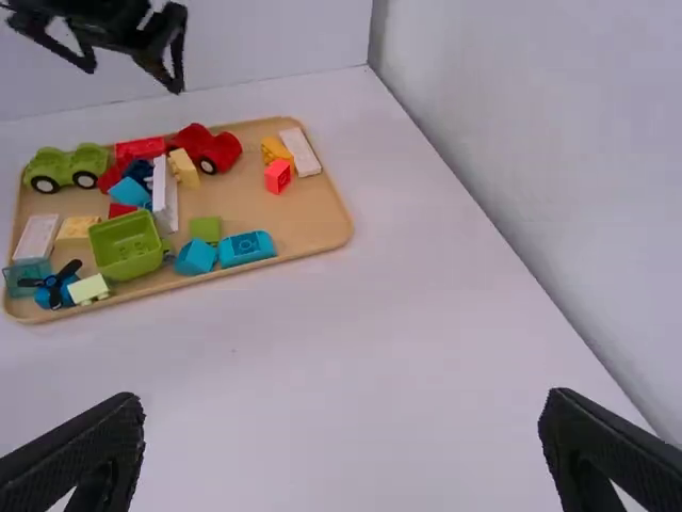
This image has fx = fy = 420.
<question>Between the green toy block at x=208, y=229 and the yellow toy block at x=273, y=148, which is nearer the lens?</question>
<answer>The green toy block, by the look of it.</answer>
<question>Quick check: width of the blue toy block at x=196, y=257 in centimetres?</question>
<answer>It's about 4cm across.</answer>
